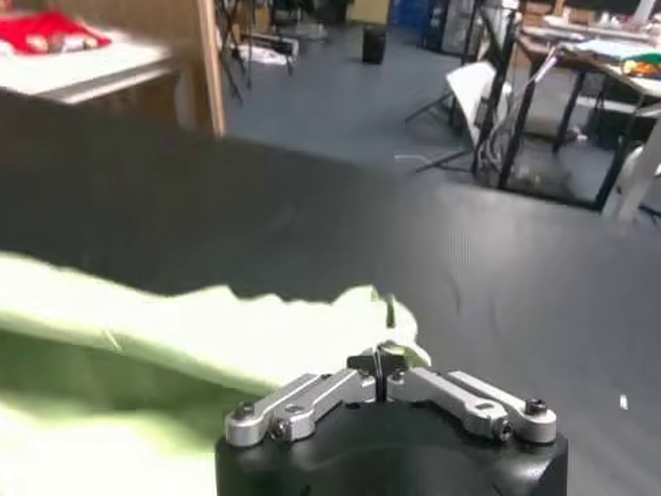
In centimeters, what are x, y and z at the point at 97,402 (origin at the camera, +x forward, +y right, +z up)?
(25.7, -13.3, -8.8)

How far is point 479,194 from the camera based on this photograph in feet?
1.78

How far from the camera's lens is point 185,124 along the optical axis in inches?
50.98

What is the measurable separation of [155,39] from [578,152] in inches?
115.55

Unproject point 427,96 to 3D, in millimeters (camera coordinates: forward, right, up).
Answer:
(3971, 878, 1364)

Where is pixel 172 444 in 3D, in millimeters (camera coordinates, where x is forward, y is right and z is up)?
(242, -85, -106)

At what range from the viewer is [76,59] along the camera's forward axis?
931 millimetres

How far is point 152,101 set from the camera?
1271 mm

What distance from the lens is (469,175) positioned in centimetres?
252.9

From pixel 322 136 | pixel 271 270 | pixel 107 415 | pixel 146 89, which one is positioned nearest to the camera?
pixel 107 415

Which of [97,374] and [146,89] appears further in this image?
[146,89]

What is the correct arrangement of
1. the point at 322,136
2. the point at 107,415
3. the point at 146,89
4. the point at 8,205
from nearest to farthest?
the point at 107,415 < the point at 8,205 < the point at 146,89 < the point at 322,136

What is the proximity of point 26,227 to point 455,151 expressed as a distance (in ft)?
9.05

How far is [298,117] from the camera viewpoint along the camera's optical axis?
3201 millimetres

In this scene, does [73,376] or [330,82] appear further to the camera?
[330,82]

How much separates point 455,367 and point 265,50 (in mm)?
4823

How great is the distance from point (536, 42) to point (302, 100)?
1.94 m

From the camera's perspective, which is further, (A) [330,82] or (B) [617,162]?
(A) [330,82]

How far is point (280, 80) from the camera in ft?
13.05

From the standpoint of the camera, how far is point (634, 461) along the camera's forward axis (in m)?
0.26

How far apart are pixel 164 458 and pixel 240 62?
439.7cm

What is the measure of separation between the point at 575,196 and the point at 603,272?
2.36m

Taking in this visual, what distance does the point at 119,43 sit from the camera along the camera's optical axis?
3.480 feet
